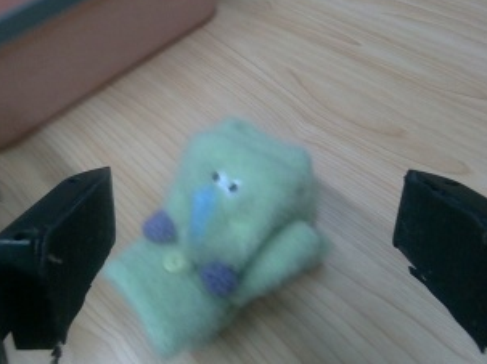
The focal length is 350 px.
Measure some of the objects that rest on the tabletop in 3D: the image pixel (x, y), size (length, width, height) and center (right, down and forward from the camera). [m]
1. green plush toy: [233, 223], [0.105, 0.079, 0.051], [-0.014, 0.026, 0.179] m

